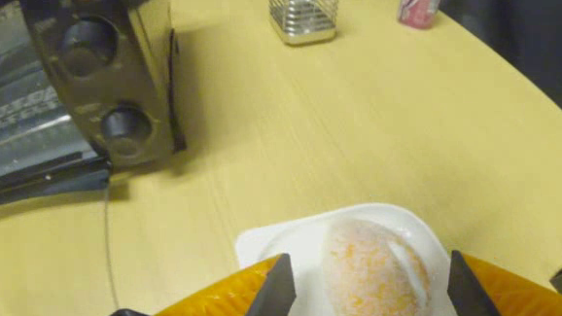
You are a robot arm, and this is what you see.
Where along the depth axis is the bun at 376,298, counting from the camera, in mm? 151 mm
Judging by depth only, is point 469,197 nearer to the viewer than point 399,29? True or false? True
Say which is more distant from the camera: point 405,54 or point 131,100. Point 405,54
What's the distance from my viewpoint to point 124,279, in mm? 202 mm
